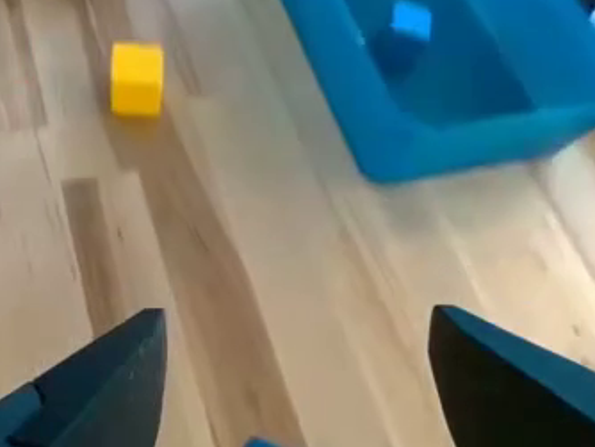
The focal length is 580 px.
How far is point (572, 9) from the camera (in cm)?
40.9
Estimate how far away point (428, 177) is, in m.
0.383
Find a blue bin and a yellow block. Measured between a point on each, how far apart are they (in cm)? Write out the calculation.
Blue bin: pixel (521, 77), depth ≈ 44.6 cm
Yellow block: pixel (138, 57), depth ≈ 34.4 cm
Difference in the image plane ≈ 27.6 cm
Depth difference = 44.6 − 34.4 = 10.2 cm
Total distance = √(difference in the image plane² + depth difference²) = √(27.6² + 10.2²) = 29.4 cm
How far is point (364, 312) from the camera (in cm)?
32.7
